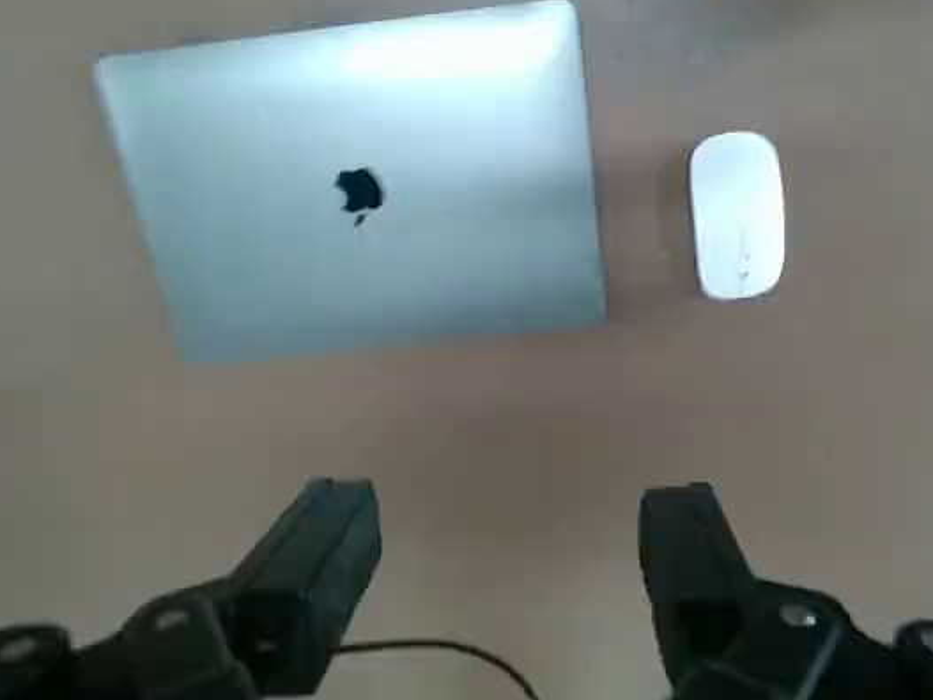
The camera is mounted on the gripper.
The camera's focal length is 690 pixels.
If I put my fingers on the left side of the white mouse at (735, 213), from the camera's view, are they between the white mouse at (735, 213) and the MacBook at (358, 119)?
(A) yes (B) no
(A)

Rotate the picture 90 degrees clockwise. Does the MacBook at (358, 119) end up above or below the white mouse at (735, 213)?
(A) above (B) below
(A)

Would recording the width of the white mouse at (735, 213) in place of the width of the MacBook at (358, 119) overestimate or underestimate the true width of the MacBook at (358, 119)?
(A) underestimate (B) overestimate
(A)

